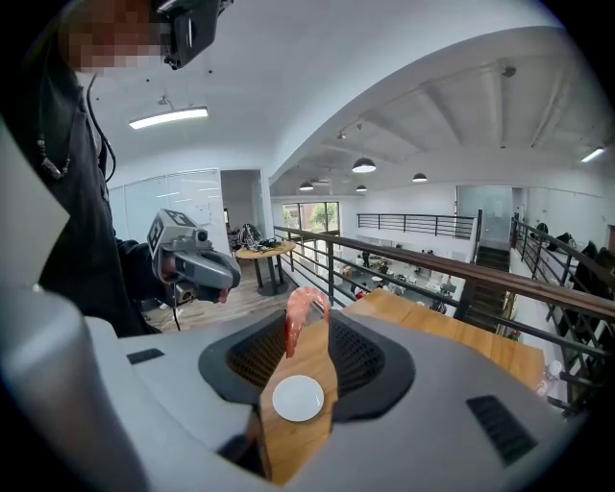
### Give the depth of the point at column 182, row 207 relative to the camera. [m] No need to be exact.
2.2 m, roughly.

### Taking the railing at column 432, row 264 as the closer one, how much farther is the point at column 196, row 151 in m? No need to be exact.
1.5 m.

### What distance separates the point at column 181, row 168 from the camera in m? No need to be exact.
2.1 m.

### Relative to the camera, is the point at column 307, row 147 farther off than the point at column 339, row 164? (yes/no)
no

